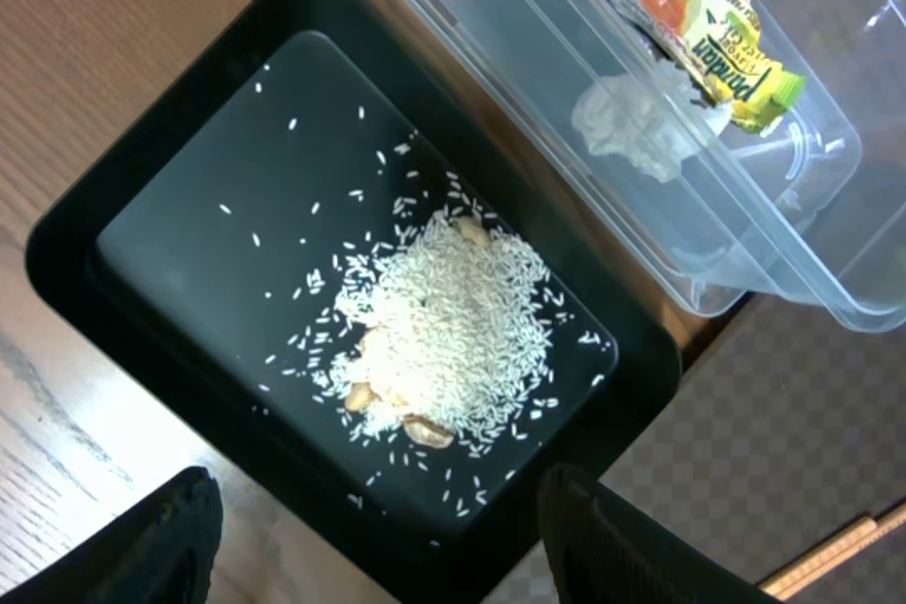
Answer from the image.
Are my fingertips within 9 centimetres of the black tray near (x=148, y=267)? Return a boolean.

False

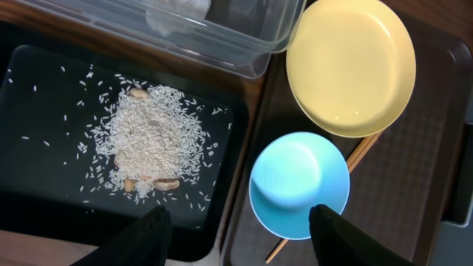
Are my fingertips within 60 centimetres of the black tray near (x=45, y=210)? Return a boolean.

True

